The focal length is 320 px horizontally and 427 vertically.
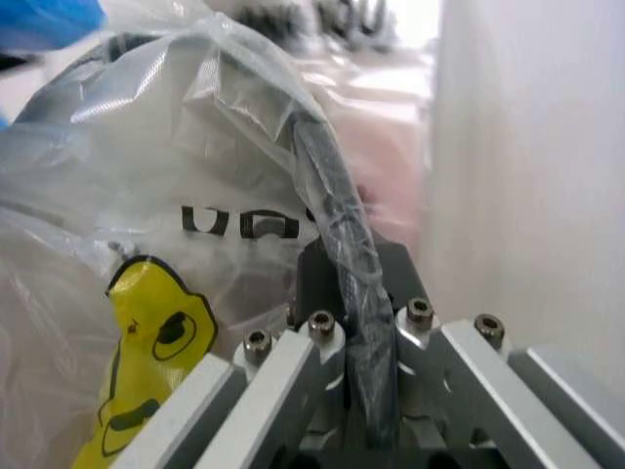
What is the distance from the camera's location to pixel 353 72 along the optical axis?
0.334 metres

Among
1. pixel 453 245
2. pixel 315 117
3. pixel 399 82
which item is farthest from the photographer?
pixel 453 245

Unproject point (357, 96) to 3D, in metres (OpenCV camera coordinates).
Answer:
(0.052, -0.112, 0.337)

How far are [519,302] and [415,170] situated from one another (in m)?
0.205

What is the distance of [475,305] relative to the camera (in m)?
0.417

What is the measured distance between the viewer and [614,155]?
0.325 metres

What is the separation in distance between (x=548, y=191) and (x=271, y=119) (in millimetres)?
367

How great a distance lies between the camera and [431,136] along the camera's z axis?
1.053ft

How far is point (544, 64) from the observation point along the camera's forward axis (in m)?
0.321

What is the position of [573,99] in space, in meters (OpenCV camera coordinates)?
(0.272, -0.106, 0.322)

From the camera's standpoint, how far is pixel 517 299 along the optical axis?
398 millimetres

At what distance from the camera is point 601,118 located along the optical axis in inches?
12.59

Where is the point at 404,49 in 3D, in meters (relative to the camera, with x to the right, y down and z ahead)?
(0.093, -0.137, 0.308)

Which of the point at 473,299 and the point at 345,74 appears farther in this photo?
the point at 473,299

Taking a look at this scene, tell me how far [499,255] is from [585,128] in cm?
13.1

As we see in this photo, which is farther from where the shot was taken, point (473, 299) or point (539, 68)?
point (473, 299)

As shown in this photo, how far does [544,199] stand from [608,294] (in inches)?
4.52

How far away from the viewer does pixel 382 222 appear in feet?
1.170

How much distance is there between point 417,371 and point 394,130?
0.267 meters

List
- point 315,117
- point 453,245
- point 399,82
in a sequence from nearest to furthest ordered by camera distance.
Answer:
point 315,117 → point 399,82 → point 453,245

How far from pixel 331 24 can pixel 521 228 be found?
28.1cm

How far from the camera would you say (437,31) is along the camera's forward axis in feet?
0.978
